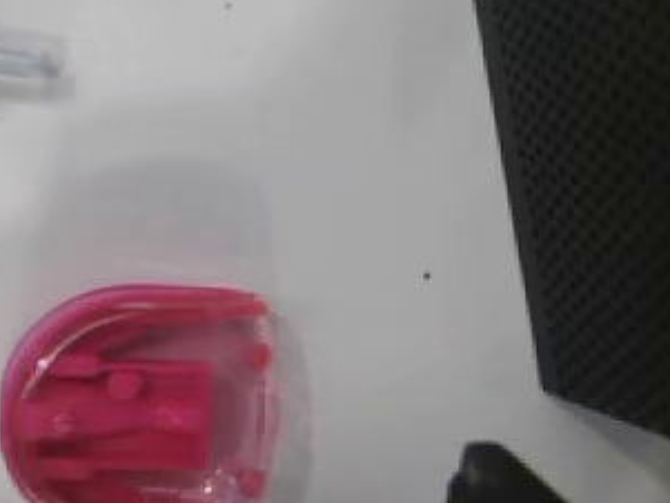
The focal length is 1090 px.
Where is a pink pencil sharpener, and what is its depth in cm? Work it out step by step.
Position in the image: (141, 390)
Endpoints: (3, 415), (274, 415)
Span in pixels = 274 - 3 = 271 px
Actual span ~ 4.0 cm
Distance = focal length * actual span / span in pixels = 1090 * 4.0 / 271 = 16.1 cm
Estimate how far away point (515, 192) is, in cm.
17.8
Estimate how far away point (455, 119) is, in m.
0.179
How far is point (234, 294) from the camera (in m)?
0.160
